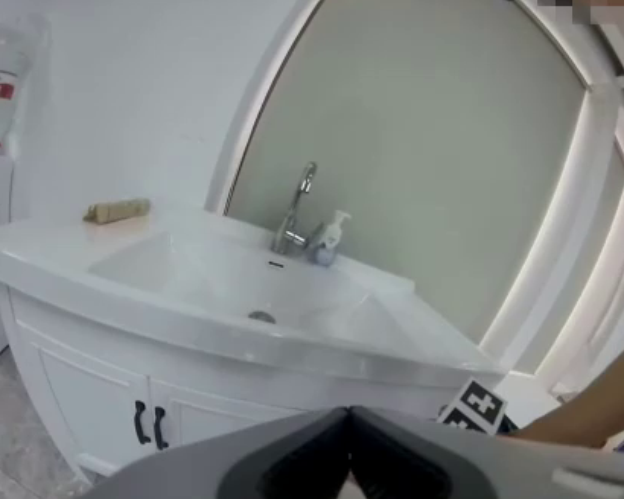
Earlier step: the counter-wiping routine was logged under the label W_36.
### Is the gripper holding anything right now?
No, it doesn't appear to be holding anything

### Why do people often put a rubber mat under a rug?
To stop it from slipping

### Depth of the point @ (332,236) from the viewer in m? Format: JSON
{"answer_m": 0.683}

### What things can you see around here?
A white sink with a metal faucet, a pump bottle, a small tan object on the counter, a white cabinet with black handles, and a black-and-white marker.

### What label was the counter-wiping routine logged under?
W_36

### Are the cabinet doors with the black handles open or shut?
Shut

